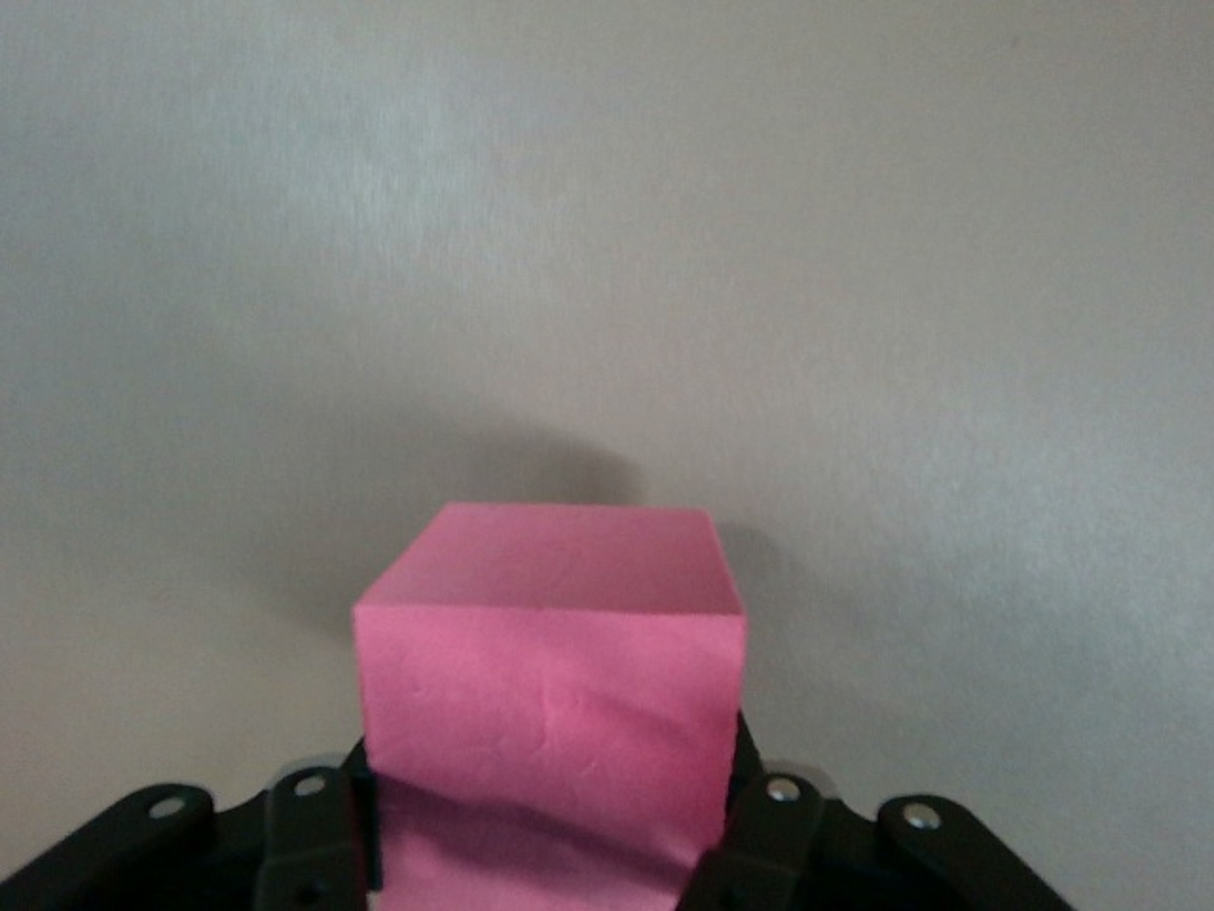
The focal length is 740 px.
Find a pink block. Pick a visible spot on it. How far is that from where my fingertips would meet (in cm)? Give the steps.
Where the fingertips would meet: at (566, 741), depth ≈ 16.4 cm
Pink block: at (551, 650), depth ≈ 11.0 cm
Forward = object depth − fingertip depth = 11.0 − 16.4 = -5.4 cm
Right of the fingertips ≈ 0.1 cm
Down from the fingertips ≈ -3.4 cm
Distance = √(forward² + right² + down²) = √((-5.4)² + 0.1² + (-3.4)²) = 6.4 cm
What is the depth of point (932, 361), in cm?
19.1
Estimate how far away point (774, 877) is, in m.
0.087
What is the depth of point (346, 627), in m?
0.207
